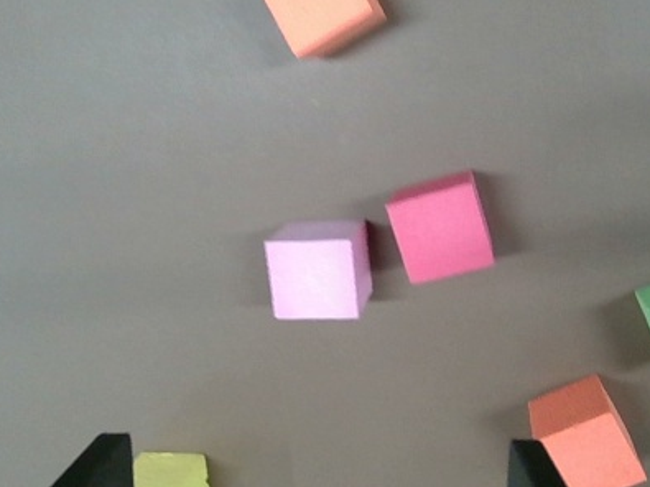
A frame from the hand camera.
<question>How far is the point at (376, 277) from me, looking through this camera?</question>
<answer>That's 20.2 in.</answer>
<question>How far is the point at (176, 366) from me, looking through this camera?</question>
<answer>That's 22.7 in.</answer>
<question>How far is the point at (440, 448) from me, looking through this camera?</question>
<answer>That's 21.3 in.</answer>
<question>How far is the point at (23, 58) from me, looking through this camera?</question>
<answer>That's 20.7 in.</answer>
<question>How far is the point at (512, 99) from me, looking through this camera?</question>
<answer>That's 17.8 in.</answer>
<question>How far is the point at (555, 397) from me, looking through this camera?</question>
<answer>That's 19.5 in.</answer>
